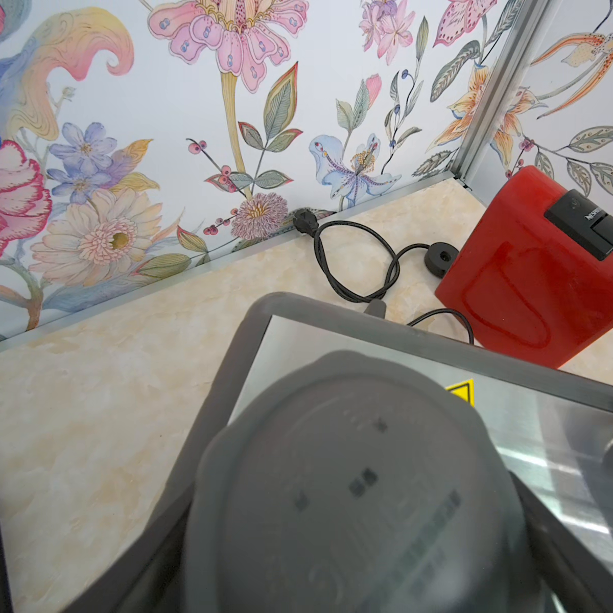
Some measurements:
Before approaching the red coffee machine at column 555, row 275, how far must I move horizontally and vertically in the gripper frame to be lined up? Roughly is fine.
Go 216 millimetres to the right and 61 millimetres down.
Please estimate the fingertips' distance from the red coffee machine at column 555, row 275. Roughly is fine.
The red coffee machine is 363 millimetres away.
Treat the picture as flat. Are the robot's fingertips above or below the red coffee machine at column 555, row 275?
The robot's fingertips appear below the red coffee machine at column 555, row 275 in the picture.
